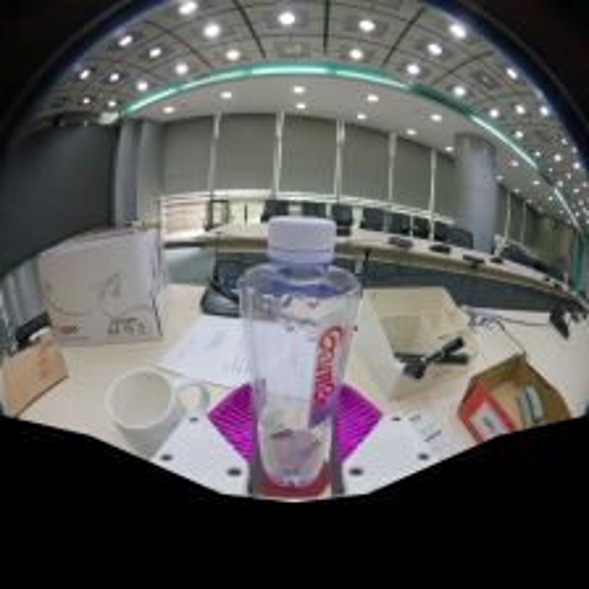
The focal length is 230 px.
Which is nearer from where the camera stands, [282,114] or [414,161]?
[282,114]

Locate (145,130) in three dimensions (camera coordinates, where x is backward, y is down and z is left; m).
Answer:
(-2.832, -3.236, 2.977)

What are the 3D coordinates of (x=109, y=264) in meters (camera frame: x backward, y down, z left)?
(-0.311, -0.053, 0.341)

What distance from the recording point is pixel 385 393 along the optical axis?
32.1 centimetres

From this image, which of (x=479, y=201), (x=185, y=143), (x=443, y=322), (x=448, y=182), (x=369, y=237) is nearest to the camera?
(x=443, y=322)

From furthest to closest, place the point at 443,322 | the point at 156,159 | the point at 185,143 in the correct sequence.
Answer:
1. the point at 185,143
2. the point at 156,159
3. the point at 443,322

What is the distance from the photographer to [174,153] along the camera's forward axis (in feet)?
12.825

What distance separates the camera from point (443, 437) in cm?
20.3

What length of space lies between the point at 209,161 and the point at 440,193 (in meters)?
5.935

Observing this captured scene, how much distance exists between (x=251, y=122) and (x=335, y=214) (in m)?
2.870

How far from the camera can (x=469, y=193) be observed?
9.834ft

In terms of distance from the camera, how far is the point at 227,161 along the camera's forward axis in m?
4.234

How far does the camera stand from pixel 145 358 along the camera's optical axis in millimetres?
350

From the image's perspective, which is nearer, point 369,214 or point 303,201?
point 303,201

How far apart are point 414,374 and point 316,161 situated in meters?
5.199

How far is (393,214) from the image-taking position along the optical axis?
15.716 ft

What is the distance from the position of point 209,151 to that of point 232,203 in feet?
4.552

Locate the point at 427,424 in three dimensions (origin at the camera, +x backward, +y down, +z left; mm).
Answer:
(-230, 176, -175)

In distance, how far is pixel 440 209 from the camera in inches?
201.91

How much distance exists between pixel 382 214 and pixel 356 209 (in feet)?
2.115

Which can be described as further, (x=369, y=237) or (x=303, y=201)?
(x=303, y=201)

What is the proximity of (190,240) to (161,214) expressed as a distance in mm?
996

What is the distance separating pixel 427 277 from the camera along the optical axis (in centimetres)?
249.6
